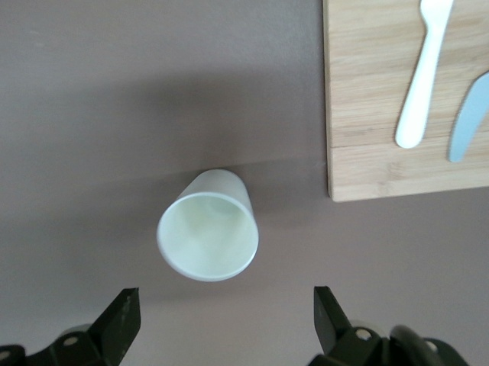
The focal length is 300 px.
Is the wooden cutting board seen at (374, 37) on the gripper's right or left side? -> right
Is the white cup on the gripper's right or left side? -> left
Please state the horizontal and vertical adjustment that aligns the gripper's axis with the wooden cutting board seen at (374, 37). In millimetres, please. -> right 113 mm and up 167 mm
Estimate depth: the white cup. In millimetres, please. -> around 293 mm
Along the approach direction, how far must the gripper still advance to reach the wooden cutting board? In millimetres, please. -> around 87 mm
